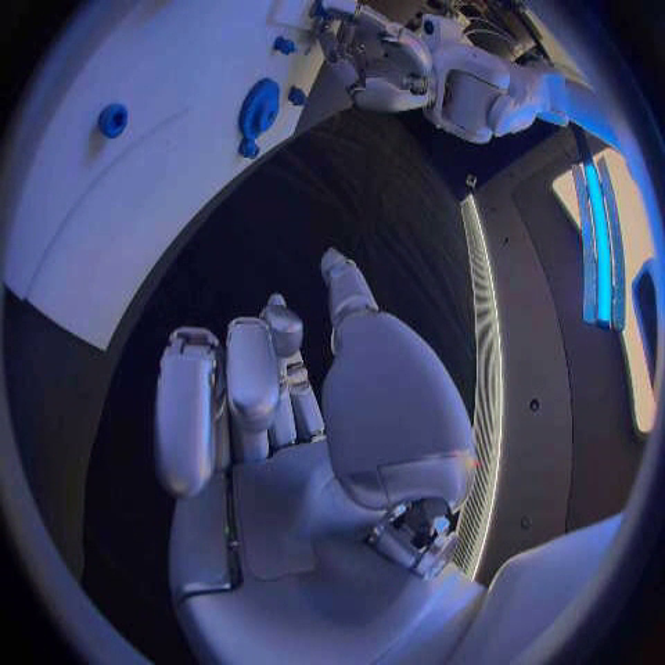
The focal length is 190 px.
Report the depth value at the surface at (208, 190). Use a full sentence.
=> The surface at (208, 190) appears at a camera distance of 165mm.
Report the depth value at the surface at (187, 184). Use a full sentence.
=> The surface at (187, 184) appears at a camera distance of 127mm.
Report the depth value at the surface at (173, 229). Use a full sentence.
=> The surface at (173, 229) appears at a camera distance of 143mm.
